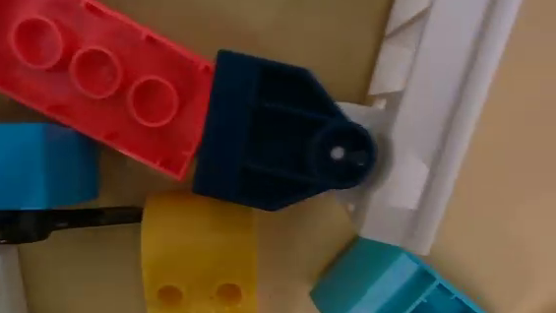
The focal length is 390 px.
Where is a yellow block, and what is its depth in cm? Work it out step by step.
Location: (203, 292)
Edges: (142, 286), (255, 283)
Span in the image = √((255 - 142)² + (286 - 283)²) = 113 px
Actual span ≈ 3.1 cm
Depth = focal length · actual span / span in the image = 390 · 3.1 / 113 = 10.7 cm
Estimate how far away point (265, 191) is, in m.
0.089
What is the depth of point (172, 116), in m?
0.100
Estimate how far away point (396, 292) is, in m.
0.111
